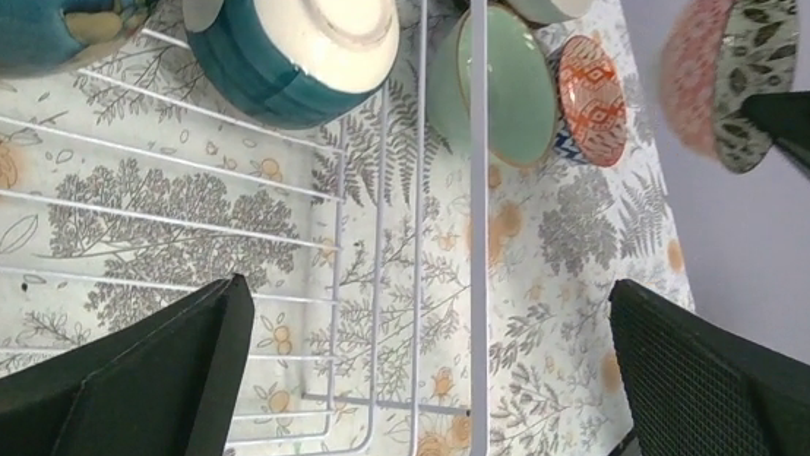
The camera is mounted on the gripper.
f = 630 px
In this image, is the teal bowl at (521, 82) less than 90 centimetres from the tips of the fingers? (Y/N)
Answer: Y
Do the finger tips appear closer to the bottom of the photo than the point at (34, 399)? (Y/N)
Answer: N
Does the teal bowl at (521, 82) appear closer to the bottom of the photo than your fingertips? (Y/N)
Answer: N
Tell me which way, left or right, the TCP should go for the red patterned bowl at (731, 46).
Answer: Right
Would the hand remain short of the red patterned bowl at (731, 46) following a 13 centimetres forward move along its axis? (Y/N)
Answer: Y
